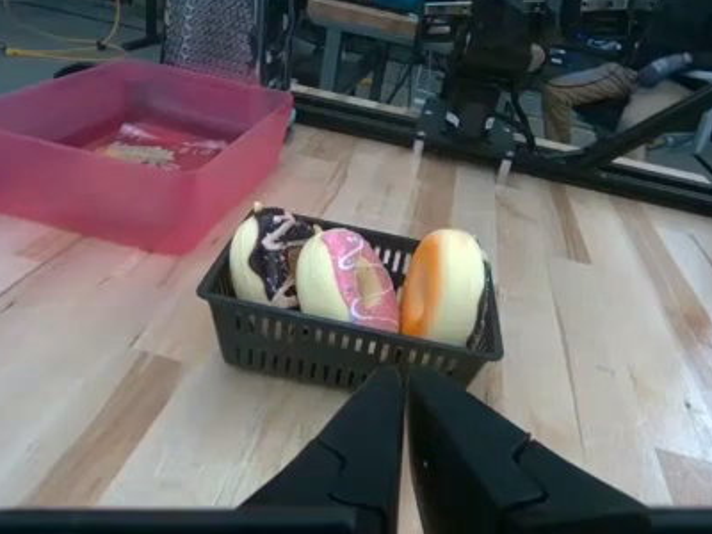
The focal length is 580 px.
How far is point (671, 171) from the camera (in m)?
0.77
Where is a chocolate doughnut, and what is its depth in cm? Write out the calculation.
Location: (271, 237)
Edge pixels: (230, 246), (294, 262)
Apparent span = sqrt((294 - 230)^2 + (262 - 246)^2) = 66 px
Real span ≈ 3.6 cm
Depth = focal length * real span / apparent span = 580 * 3.6 / 66 = 31.6 cm
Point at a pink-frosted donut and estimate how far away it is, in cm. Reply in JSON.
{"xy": [346, 292], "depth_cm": 30.4}
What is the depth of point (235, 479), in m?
0.26
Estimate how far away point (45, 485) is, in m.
0.24
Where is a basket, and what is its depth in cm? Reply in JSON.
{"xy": [287, 344], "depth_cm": 30.4}
